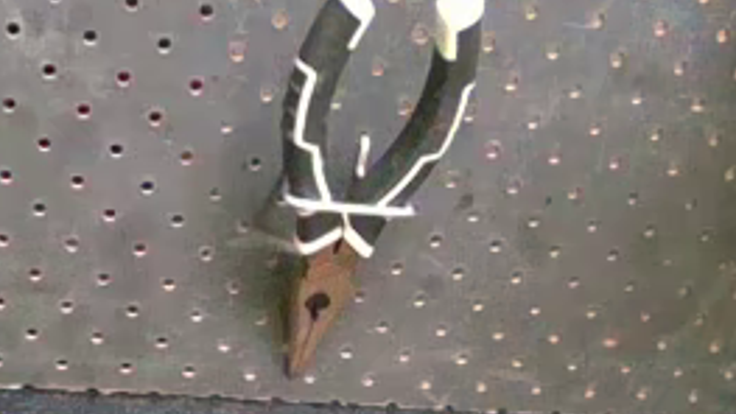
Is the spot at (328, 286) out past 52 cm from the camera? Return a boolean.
false
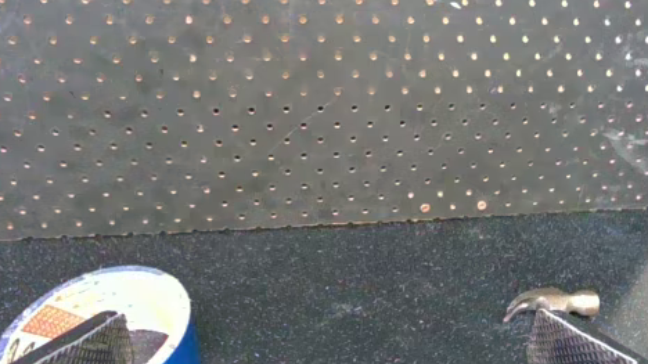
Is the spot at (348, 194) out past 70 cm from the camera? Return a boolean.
false
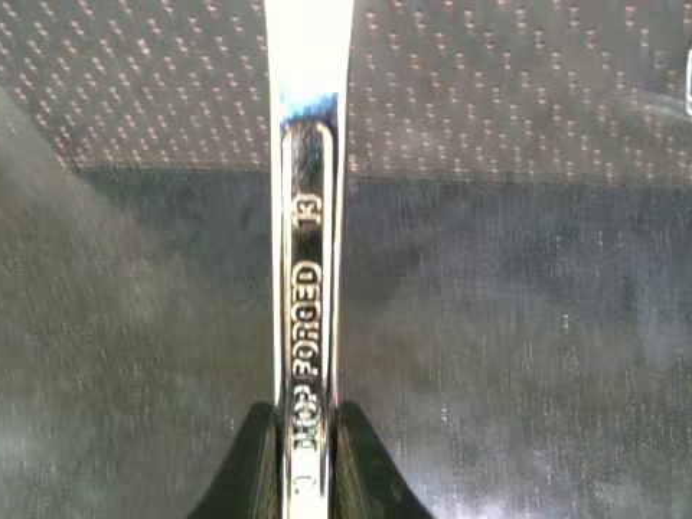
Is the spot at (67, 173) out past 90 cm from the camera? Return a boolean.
false
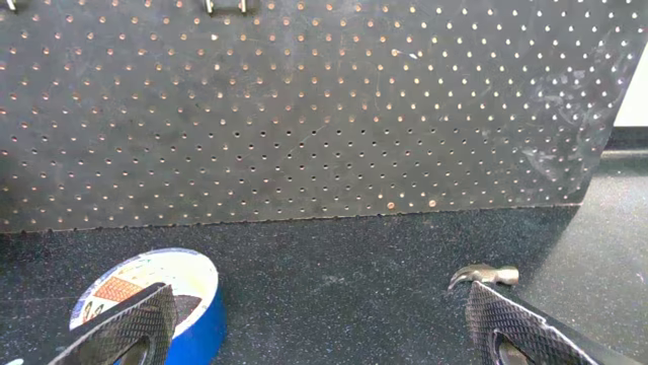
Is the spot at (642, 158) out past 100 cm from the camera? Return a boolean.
false
